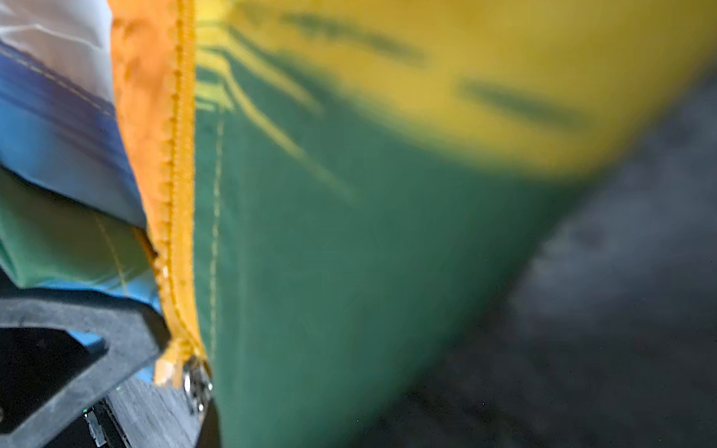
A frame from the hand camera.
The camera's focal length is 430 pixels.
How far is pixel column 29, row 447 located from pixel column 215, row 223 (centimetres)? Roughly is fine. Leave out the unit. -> 9
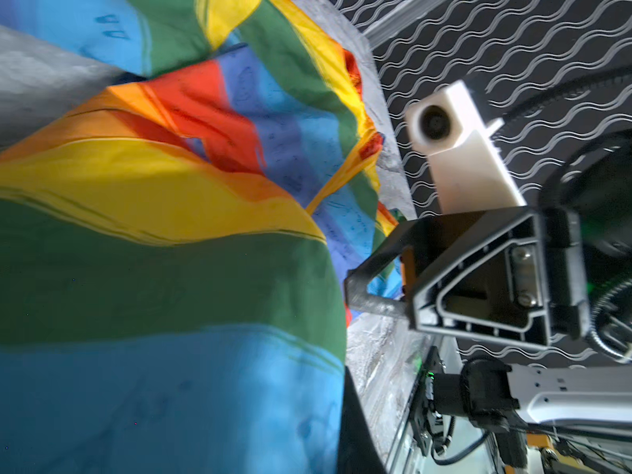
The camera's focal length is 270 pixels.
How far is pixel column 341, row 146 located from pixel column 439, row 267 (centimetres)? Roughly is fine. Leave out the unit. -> 24
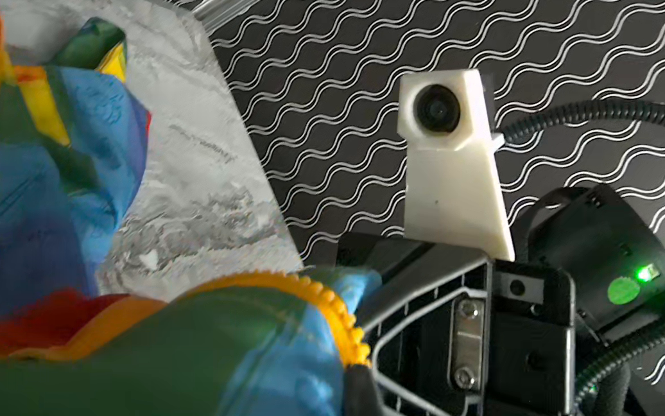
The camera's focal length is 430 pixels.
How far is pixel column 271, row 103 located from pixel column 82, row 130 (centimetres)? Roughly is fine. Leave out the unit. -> 36
